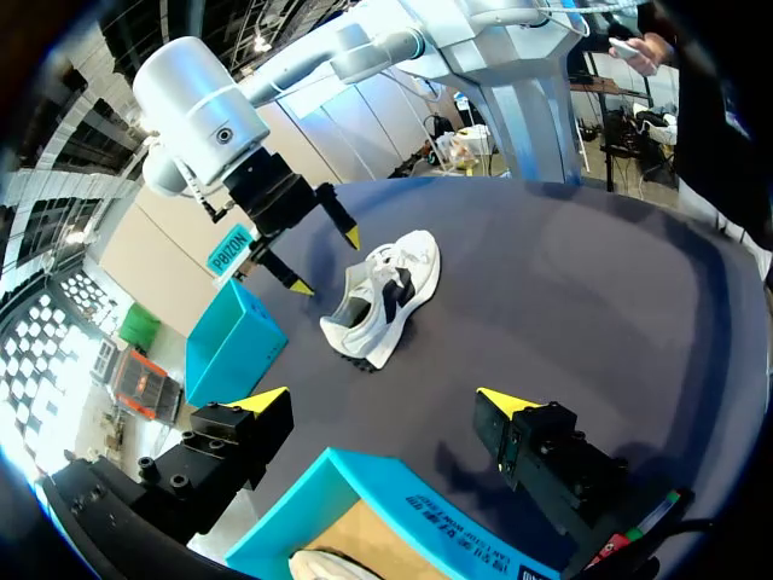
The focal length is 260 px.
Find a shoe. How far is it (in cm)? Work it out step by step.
Position in the image: (399, 277)
Edges: (348, 268), (412, 312)
Size in the image = √((412 − 348)² + (312 − 268)²) = 78 px
Physical size ≈ 13.2 cm
Depth = focal length × physical size / size in the image = 260 × 13.2 / 78 = 44.0 cm
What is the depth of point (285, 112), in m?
1.730
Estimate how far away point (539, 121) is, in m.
0.562
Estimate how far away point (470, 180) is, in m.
0.622
